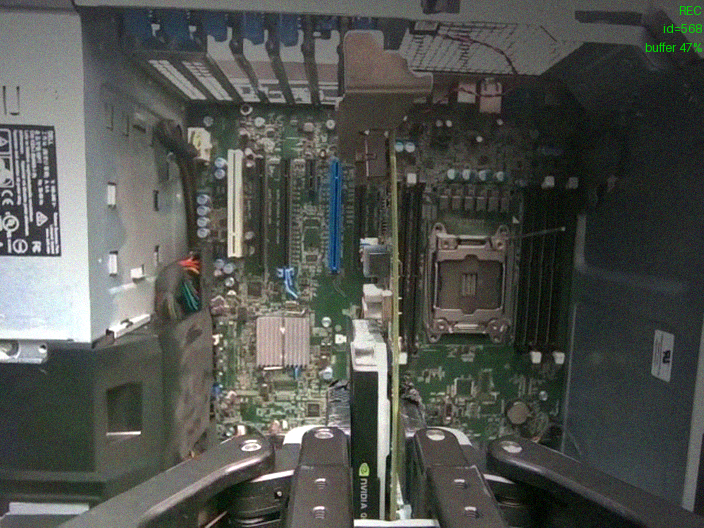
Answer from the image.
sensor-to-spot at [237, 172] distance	0.346 m
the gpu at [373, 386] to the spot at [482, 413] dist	0.299 m
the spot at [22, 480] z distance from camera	0.229 m
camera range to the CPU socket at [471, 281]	0.370 m
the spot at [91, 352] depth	0.220 m
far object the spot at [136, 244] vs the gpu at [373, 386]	the spot at [136, 244]
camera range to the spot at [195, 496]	0.082 m
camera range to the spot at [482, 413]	0.385 m
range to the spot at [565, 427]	0.379 m
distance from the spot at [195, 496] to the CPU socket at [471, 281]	0.319 m
